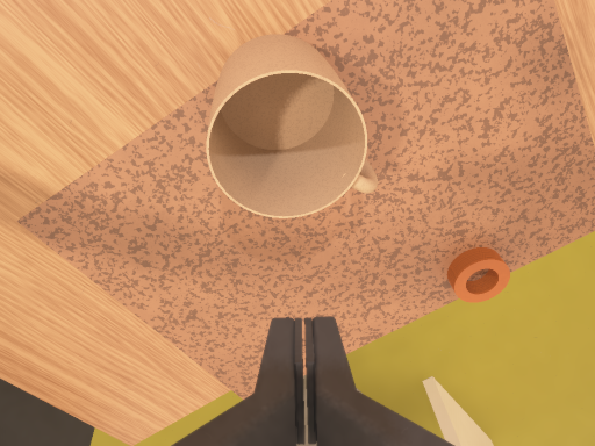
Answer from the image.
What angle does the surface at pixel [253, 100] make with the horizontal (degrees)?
0
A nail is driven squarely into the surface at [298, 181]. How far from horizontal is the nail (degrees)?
1
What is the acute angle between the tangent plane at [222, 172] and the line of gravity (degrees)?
1
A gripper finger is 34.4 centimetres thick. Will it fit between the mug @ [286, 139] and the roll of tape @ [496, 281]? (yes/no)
no
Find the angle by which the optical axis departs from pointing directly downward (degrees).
35
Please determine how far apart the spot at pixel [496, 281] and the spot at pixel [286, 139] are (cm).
25.1
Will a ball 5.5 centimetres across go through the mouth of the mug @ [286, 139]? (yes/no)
yes
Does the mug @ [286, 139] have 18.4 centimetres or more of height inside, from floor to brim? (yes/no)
no
